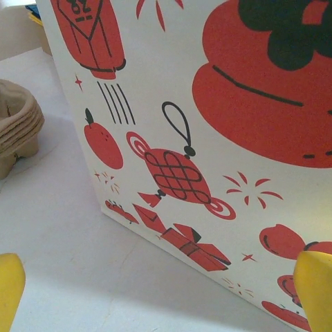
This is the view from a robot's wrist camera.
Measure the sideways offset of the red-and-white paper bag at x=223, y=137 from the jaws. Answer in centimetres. 2.6 centimetres right
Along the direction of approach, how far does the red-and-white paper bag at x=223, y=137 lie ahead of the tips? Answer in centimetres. 3.3 centimetres
